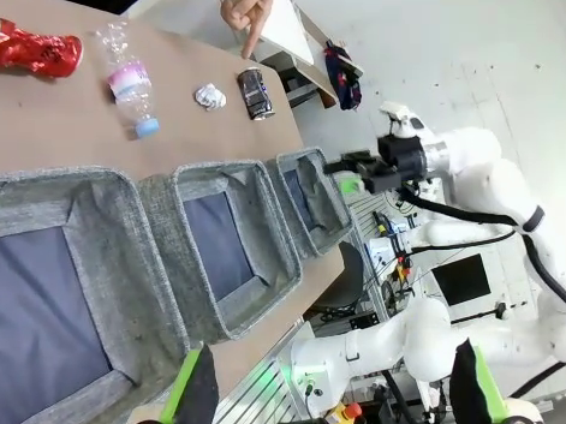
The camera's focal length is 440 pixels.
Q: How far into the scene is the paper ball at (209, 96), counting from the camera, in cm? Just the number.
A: 77.1
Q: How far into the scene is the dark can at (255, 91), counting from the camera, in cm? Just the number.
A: 93.3
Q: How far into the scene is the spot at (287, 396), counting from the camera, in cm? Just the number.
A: 98.2
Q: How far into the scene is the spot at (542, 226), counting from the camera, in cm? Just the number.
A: 70.2
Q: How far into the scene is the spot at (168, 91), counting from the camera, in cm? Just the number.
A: 68.6
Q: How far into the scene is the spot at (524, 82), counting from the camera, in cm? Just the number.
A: 323.3
